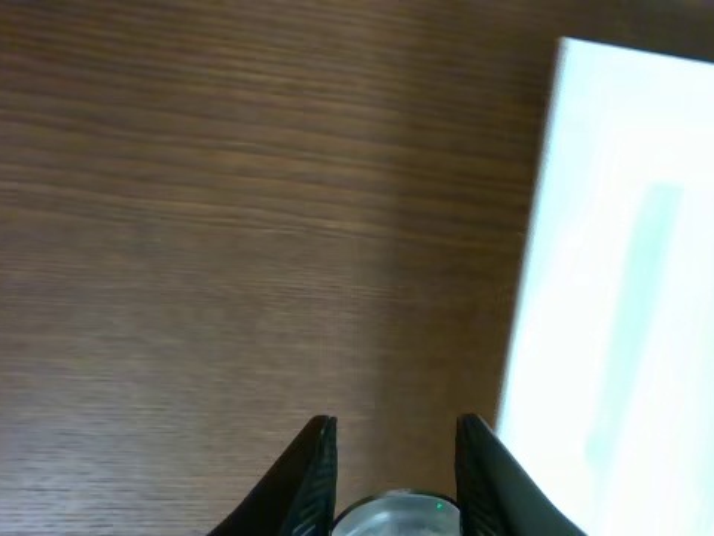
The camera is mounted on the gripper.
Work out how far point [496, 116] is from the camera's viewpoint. Around 18 centimetres.
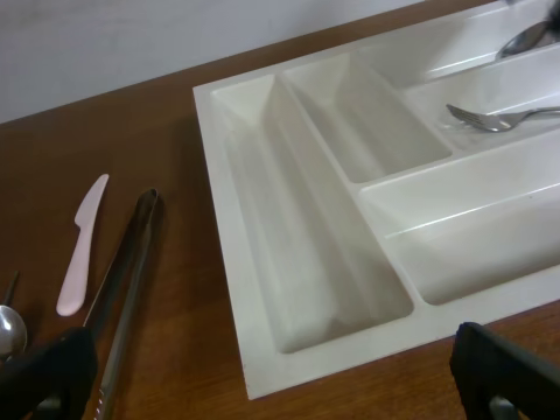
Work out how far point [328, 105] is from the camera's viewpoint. Around 42 centimetres.
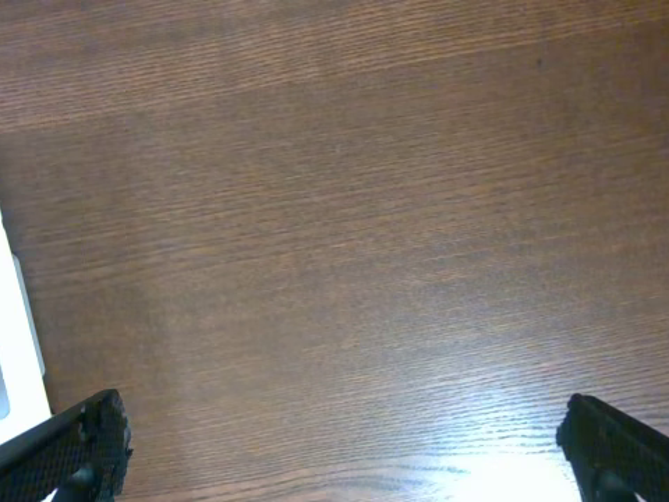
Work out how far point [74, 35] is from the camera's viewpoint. Around 28 centimetres.
